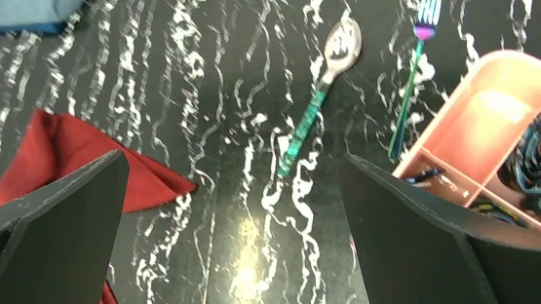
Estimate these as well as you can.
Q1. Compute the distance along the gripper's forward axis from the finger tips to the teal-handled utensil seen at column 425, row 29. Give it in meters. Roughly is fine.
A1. 0.29

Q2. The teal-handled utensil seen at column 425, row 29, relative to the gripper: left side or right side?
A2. right

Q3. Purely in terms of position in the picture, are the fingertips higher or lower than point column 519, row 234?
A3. Higher

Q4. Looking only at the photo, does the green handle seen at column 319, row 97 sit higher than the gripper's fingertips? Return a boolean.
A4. True

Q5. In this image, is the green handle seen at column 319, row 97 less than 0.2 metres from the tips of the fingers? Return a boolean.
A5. False

